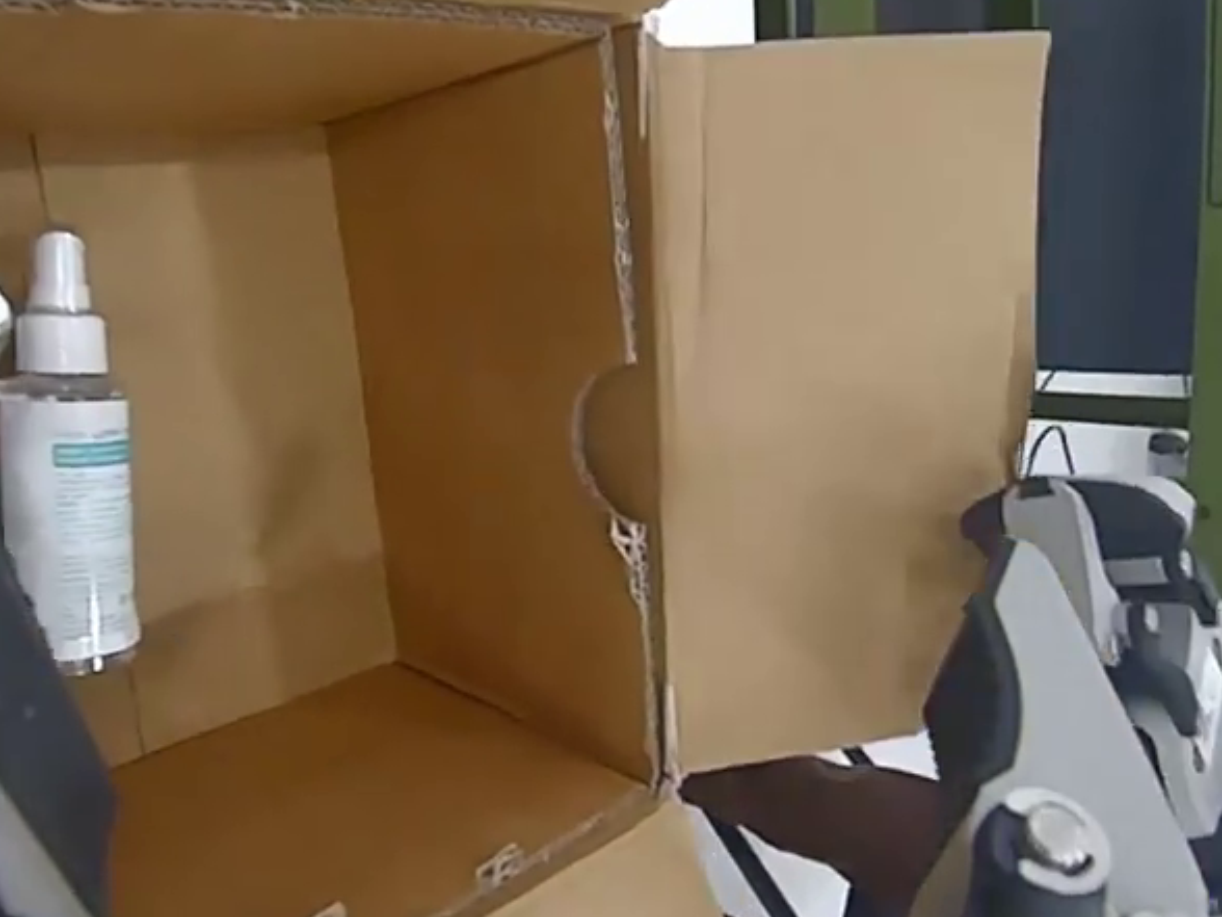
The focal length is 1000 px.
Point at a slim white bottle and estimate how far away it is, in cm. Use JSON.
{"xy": [61, 404], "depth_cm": 30.6}
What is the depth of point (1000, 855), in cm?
7.8
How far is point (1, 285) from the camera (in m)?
0.32
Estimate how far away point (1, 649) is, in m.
0.10
